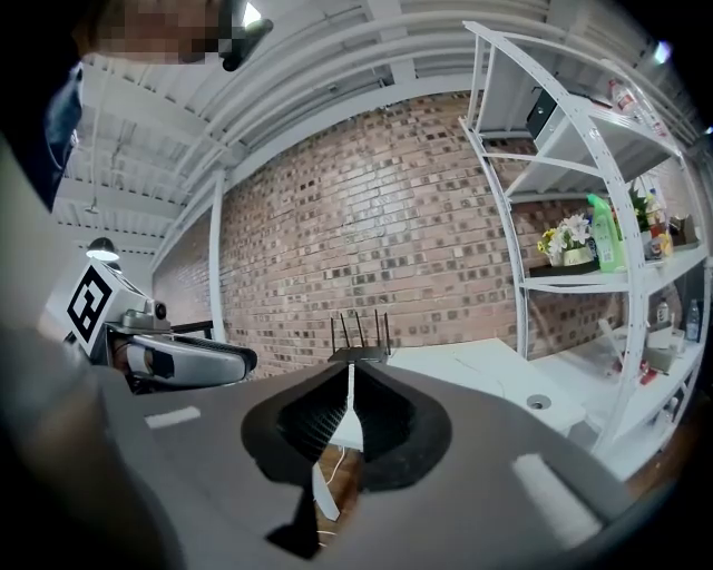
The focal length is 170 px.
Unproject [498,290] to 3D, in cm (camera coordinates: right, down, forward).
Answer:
(68.5, 4.8, 66.3)

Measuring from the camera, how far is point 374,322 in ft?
2.89

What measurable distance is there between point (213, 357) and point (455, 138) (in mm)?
1272

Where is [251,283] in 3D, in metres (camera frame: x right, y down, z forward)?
(-0.841, 0.027, 1.231)

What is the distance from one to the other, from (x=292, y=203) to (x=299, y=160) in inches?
14.15

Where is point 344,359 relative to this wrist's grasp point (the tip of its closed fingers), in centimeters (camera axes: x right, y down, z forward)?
(-3.9, 28.8, 57.8)

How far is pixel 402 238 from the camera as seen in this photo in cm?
83.5

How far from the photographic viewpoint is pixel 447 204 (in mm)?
753

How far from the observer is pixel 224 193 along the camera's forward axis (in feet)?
4.75

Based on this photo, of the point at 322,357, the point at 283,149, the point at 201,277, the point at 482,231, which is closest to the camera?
the point at 482,231

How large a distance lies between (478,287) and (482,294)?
0.04 m

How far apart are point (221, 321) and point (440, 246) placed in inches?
67.16

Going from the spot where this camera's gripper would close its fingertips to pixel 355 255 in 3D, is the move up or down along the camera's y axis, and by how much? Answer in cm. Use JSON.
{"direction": "up", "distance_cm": 19.0}

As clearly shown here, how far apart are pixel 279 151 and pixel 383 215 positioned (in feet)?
3.73

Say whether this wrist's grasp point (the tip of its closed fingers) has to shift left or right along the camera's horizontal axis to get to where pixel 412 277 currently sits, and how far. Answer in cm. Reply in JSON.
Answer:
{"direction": "right", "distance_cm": 29.4}

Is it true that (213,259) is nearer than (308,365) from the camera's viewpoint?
No

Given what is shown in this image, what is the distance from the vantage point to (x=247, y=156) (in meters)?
1.38

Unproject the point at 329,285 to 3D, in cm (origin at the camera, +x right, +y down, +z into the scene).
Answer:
(-15.5, 3.3, 97.9)

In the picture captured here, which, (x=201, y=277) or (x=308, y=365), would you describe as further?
(x=201, y=277)

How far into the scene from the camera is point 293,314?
106.8cm

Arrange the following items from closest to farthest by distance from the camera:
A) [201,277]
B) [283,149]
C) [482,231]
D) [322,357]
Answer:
[482,231]
[322,357]
[283,149]
[201,277]

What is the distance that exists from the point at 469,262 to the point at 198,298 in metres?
2.67

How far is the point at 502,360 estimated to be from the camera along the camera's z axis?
0.46 meters

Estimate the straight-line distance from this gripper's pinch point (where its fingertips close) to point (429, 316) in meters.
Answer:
0.78

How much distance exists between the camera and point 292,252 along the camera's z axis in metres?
1.08

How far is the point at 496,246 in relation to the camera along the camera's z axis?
2.187 ft
